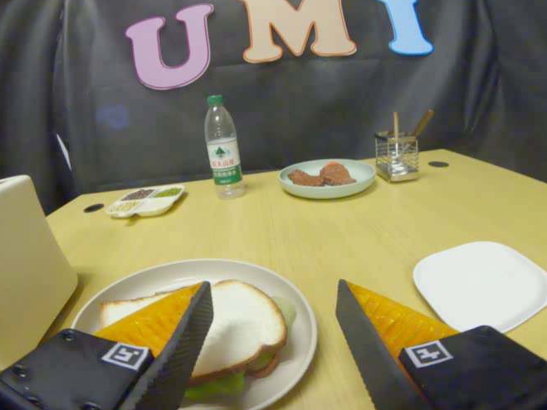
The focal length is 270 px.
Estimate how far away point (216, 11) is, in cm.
69.0
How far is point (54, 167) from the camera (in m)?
0.675
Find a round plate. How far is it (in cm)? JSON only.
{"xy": [339, 193], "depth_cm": 50.6}
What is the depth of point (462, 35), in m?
0.718
